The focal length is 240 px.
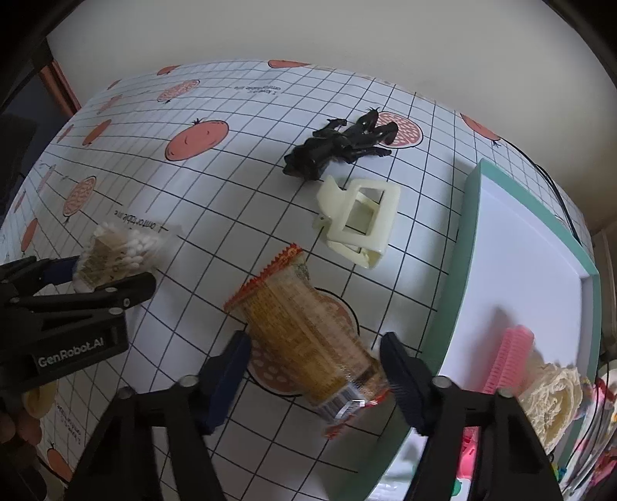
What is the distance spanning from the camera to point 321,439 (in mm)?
113

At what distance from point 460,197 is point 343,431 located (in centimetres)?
20.1

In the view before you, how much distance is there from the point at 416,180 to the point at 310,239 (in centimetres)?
10.6

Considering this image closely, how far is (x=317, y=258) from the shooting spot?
15.0 cm

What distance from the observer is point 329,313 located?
0.369 ft

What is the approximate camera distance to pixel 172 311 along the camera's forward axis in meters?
0.136

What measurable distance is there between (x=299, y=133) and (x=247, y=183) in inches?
2.81

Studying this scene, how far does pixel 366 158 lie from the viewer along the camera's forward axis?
18.1 cm

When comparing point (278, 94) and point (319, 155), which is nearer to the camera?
point (319, 155)

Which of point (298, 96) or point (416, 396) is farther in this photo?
point (298, 96)

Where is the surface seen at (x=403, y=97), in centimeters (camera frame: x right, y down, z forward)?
(11.4, -21.9, 22.2)

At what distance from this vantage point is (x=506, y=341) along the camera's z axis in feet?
0.384

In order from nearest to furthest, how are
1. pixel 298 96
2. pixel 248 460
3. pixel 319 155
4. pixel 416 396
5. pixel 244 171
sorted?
pixel 416 396 → pixel 248 460 → pixel 319 155 → pixel 244 171 → pixel 298 96

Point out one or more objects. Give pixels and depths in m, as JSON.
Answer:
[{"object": "pink comb", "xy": [508, 358], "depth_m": 0.106}, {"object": "teal-rimmed white tray", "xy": [462, 246], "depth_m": 0.138}, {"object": "orange-wrapped snack pack", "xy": [304, 339], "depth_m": 0.106}]

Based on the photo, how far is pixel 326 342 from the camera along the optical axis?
106 mm

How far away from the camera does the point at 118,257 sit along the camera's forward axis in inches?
4.60

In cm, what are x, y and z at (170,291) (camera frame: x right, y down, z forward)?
(-9.7, 1.4, 14.1)

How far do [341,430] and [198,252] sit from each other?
0.483 ft
